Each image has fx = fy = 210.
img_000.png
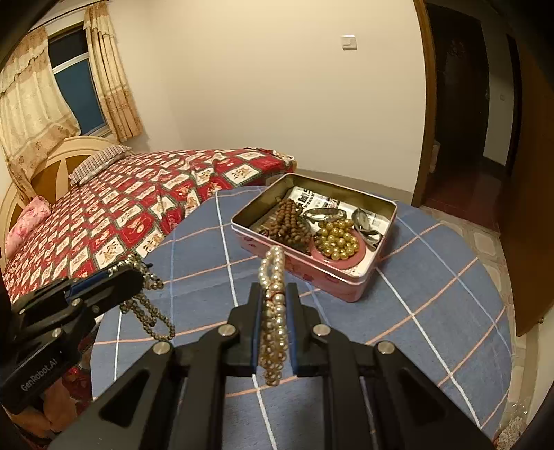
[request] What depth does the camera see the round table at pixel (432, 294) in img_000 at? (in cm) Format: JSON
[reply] {"estimate_cm": 19.7}
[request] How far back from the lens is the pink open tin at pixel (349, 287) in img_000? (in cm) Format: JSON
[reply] {"estimate_cm": 20.6}
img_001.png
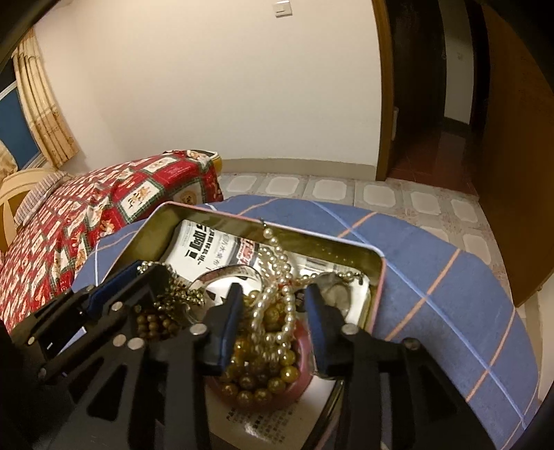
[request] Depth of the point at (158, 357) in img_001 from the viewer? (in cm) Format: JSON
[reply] {"estimate_cm": 6.1}
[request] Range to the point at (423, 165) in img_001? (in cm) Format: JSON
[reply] {"estimate_cm": 121.7}
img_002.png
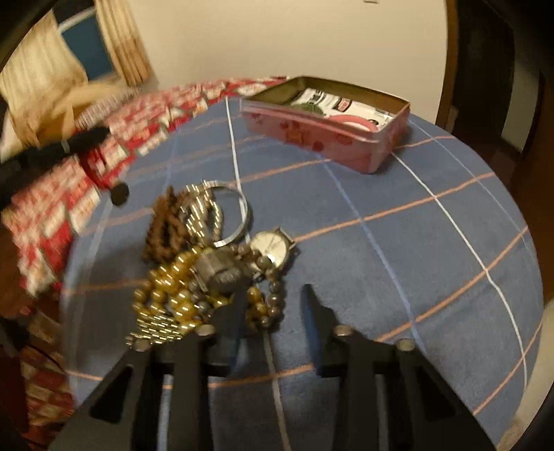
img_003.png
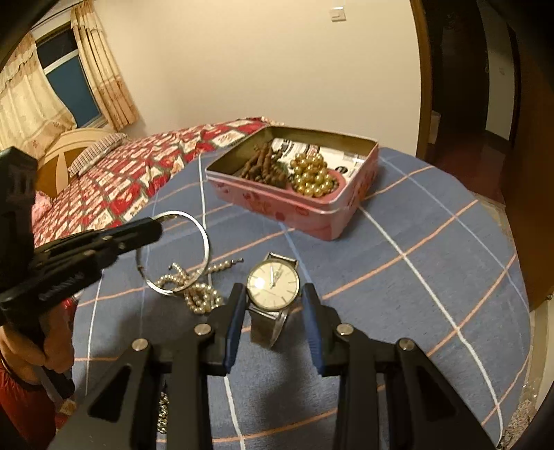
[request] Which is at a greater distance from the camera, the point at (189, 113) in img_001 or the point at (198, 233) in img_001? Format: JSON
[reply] {"estimate": "point at (189, 113) in img_001"}
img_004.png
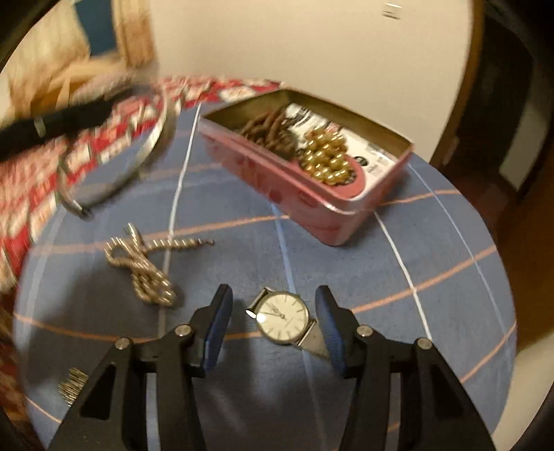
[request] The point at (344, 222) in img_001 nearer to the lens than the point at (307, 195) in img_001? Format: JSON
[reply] {"estimate": true}
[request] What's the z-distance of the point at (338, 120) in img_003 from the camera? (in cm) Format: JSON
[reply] {"estimate_cm": 121.5}
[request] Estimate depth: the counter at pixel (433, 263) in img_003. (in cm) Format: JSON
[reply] {"estimate_cm": 15.5}
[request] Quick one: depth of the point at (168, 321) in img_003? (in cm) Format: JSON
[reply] {"estimate_cm": 18.5}
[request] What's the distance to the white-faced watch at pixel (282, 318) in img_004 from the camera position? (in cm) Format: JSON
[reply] {"estimate_cm": 11.6}
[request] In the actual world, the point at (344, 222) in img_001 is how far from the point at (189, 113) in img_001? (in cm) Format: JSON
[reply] {"estimate_cm": 146.2}
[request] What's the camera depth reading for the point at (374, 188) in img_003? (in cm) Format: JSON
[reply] {"estimate_cm": 24.3}
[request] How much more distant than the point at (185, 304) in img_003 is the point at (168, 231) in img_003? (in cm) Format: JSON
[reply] {"estimate_cm": 8.7}
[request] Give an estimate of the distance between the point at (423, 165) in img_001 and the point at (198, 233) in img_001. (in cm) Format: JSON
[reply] {"estimate_cm": 166.9}
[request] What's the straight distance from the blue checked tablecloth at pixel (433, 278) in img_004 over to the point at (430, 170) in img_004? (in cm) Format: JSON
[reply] {"estimate_cm": 16.5}
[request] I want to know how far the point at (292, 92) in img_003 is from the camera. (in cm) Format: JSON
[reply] {"estimate_cm": 121.9}
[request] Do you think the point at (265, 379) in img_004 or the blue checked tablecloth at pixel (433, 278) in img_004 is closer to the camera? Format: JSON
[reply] {"estimate": "point at (265, 379) in img_004"}
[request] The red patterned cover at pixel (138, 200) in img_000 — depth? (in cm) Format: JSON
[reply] {"estimate_cm": 53.8}
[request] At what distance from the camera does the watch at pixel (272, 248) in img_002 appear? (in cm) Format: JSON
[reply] {"estimate_cm": 14.8}
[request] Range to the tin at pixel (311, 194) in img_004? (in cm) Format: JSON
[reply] {"estimate_cm": 13.8}
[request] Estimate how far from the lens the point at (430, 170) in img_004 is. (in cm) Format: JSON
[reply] {"estimate_cm": 21.4}
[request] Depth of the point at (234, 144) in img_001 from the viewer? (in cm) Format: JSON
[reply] {"estimate_cm": 133.7}
